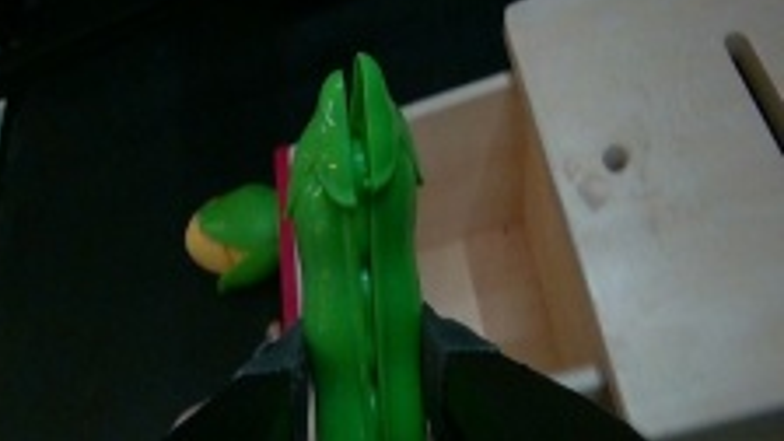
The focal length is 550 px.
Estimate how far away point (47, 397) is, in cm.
36.6
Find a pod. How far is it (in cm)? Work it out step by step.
Position in the image: (355, 292)
Endpoints: (304, 315), (423, 314)
Apparent span = sqrt((423 - 304)^2 + (315 - 314)^2) = 119 px
Real span: about 2.7 cm
Distance from the camera = focal length * real span / apparent span = 550 * 2.7 / 119 = 12.5 cm
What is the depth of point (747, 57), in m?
0.204
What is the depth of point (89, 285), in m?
0.395
